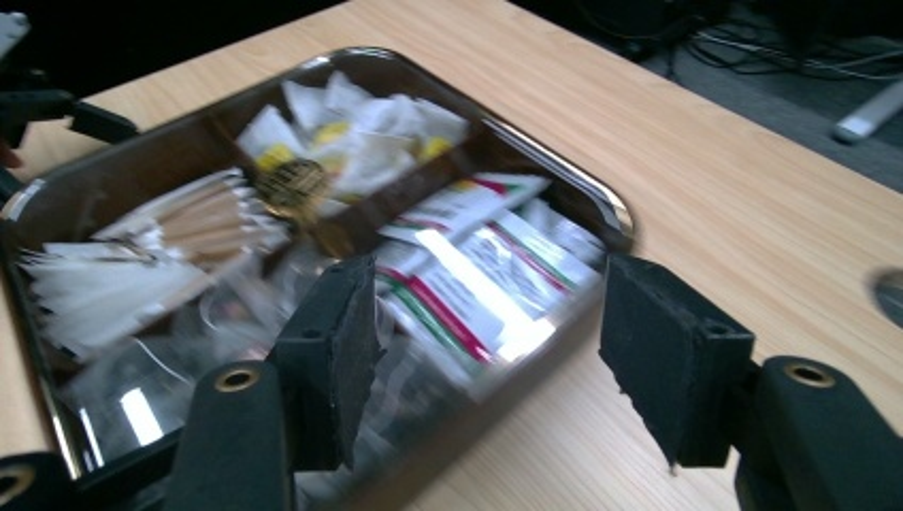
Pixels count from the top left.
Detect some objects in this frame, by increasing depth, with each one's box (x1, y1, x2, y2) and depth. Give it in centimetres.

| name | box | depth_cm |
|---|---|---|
| white paper stick packet | [515, 198, 607, 264] | 25.0 |
| white paper stick packet | [379, 172, 549, 243] | 25.1 |
| brown plastic tray | [2, 47, 633, 509] | 26.3 |
| white condiment packet | [332, 132, 415, 198] | 27.9 |
| white condiment packet | [349, 94, 424, 138] | 29.5 |
| white condiment packet | [415, 98, 469, 145] | 29.9 |
| white condiment packet | [236, 104, 305, 158] | 30.1 |
| white condiment packet | [281, 81, 341, 141] | 31.1 |
| white condiment packet | [324, 70, 373, 117] | 32.3 |

